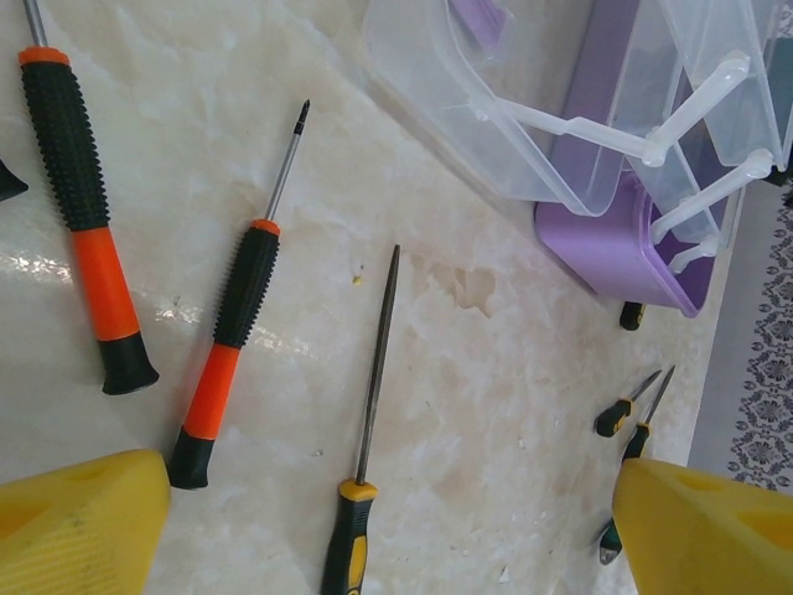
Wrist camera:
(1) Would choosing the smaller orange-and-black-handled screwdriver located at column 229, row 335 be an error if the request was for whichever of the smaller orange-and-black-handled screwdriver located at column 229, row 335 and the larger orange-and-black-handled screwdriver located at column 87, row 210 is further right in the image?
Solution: no
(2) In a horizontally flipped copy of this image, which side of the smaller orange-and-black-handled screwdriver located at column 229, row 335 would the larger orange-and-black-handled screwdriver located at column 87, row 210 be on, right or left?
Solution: right
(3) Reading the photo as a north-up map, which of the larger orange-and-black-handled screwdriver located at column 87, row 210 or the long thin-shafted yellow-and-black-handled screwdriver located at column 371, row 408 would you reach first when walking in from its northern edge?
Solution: the larger orange-and-black-handled screwdriver
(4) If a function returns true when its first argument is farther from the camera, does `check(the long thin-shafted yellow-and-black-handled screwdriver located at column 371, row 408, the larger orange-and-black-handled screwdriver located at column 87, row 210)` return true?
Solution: yes
